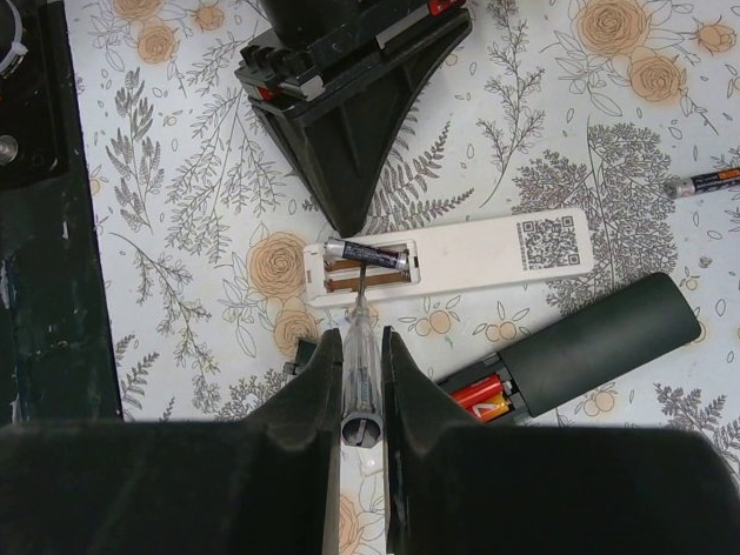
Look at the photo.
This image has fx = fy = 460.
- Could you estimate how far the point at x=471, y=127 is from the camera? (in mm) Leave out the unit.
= 269
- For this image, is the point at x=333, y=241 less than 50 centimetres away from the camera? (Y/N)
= Y
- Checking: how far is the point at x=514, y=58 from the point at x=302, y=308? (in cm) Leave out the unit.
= 19.2
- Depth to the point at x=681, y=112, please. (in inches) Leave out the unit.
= 10.0
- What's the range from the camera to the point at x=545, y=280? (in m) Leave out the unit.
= 0.249
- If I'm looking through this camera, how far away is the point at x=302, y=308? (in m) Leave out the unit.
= 0.268
